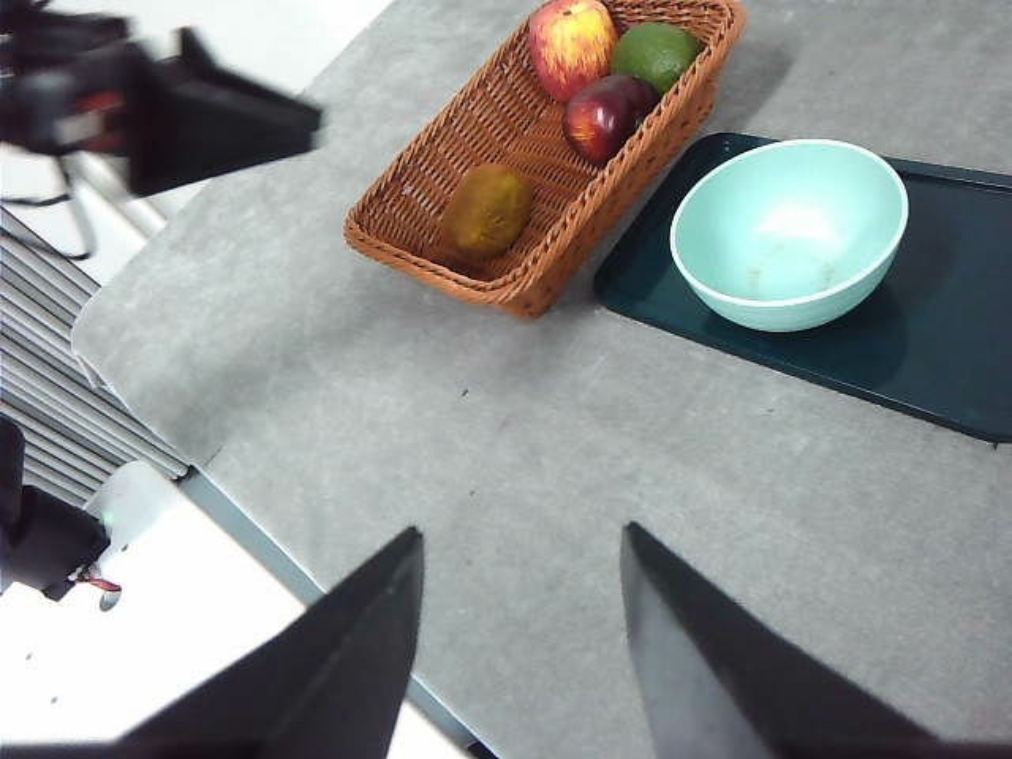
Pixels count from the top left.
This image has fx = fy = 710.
the brown wicker basket or the ochre-brown fruit farther away	brown wicker basket
viewer distance to the green fruit at pixel (x=657, y=51) (cm)	50.2
